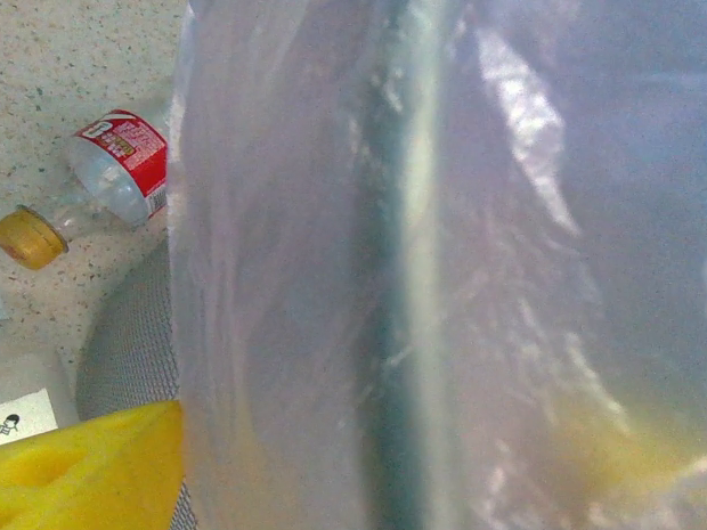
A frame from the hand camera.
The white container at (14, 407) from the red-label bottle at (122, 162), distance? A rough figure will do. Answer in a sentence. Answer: The actual distance between the white container at (14, 407) and the red-label bottle at (122, 162) is close to 14 cm.
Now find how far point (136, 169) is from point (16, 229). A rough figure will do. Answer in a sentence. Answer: The real-world distance between point (16, 229) and point (136, 169) is approximately 6 cm.
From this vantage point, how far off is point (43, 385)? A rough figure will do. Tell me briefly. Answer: In camera coordinates, point (43, 385) has a depth of 24 cm.
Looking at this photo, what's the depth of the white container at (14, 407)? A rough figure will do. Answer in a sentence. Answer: From the viewpoint of this photo, the white container at (14, 407) is 23 cm away.
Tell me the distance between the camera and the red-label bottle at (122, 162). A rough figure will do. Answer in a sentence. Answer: From the lens, the red-label bottle at (122, 162) is about 24 cm away.
